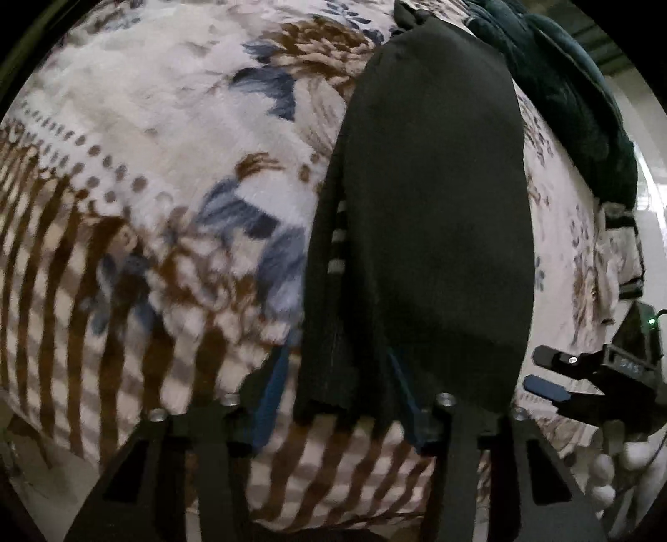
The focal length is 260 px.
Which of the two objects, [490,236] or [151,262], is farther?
[490,236]

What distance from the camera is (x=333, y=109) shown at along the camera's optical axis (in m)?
0.149

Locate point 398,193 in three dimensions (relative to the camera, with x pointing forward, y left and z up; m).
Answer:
(0.156, -0.041, 0.058)

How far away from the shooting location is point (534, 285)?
21.6 centimetres

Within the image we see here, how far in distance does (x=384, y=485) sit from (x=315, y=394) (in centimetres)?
10.3

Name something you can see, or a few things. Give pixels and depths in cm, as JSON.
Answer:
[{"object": "black garment", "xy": [429, 217], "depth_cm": 16.4}, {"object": "floral blanket", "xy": [146, 138], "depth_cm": 10.1}]

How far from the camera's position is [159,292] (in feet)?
0.343

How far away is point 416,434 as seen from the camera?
0.200ft

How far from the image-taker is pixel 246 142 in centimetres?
12.6

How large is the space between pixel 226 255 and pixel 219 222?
0.018 meters

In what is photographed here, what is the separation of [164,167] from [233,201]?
48 millimetres

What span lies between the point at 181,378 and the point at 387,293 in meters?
0.125

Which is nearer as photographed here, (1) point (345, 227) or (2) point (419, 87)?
(1) point (345, 227)

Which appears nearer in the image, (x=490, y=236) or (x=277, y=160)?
(x=277, y=160)

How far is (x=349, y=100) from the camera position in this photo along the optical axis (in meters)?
0.154

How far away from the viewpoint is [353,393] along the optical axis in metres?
0.138

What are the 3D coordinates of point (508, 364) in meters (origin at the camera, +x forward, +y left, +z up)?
(0.183, -0.156, -0.073)

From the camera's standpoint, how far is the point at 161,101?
0.104 m
